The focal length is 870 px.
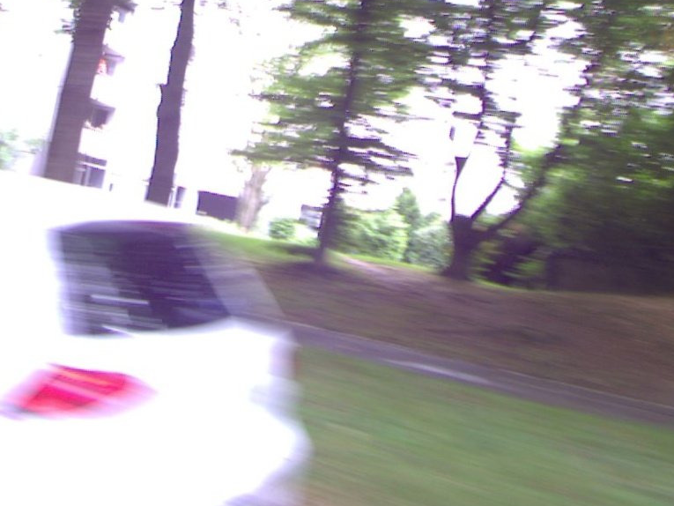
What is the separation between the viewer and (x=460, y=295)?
15055 mm

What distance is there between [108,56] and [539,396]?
535 cm

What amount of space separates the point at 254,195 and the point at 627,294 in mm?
24675

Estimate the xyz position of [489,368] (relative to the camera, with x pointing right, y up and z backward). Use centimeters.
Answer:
(177, -131, -1082)

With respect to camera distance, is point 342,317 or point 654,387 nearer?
point 654,387

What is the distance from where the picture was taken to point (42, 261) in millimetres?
2476

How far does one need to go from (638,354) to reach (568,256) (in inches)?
221

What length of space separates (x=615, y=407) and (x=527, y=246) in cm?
1281

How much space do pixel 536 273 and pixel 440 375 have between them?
11.8 m

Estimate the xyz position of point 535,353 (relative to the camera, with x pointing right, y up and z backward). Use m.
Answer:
(2.51, -1.22, -11.88)

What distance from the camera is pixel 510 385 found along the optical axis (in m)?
9.88

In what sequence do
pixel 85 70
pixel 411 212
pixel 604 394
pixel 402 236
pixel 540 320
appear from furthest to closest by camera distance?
pixel 411 212
pixel 402 236
pixel 540 320
pixel 604 394
pixel 85 70

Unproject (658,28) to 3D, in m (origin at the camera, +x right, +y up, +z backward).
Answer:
(3.73, 2.55, -10.69)

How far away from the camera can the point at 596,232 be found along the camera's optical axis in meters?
17.7

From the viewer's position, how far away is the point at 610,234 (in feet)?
61.1

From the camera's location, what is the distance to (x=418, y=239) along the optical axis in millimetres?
49632

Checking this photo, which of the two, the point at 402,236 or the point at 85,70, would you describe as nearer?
the point at 85,70

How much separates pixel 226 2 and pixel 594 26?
430 inches

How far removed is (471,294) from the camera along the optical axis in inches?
597

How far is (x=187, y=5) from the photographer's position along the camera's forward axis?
1471cm

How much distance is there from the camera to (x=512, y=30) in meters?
18.8

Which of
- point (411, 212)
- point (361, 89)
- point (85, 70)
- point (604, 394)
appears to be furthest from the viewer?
point (411, 212)

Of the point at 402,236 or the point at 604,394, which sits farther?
the point at 402,236
